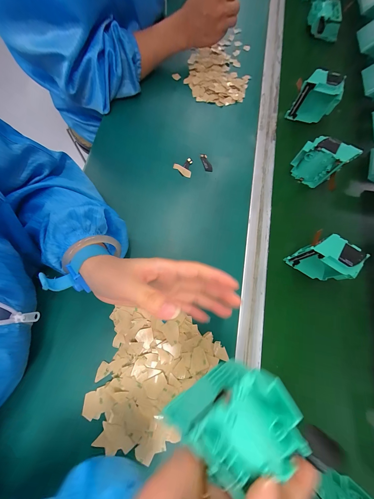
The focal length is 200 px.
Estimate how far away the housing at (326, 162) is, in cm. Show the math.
Opposite edges: (290, 174), (362, 150)
True size ≈ 13.2 cm
Apparent size = √((362 − 290)² + (174 − 150)²) = 76 px
Depth = focal length × true size ÷ apparent size = 200 × 13.2 ÷ 76 = 34.7 cm
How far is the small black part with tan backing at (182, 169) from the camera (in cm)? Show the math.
Opposite edges: (188, 157), (188, 178)
True size ≈ 3.8 cm
Apparent size = 178 − 157 = 21 px
Depth = focal length × true size ÷ apparent size = 200 × 3.8 ÷ 21 = 36.2 cm
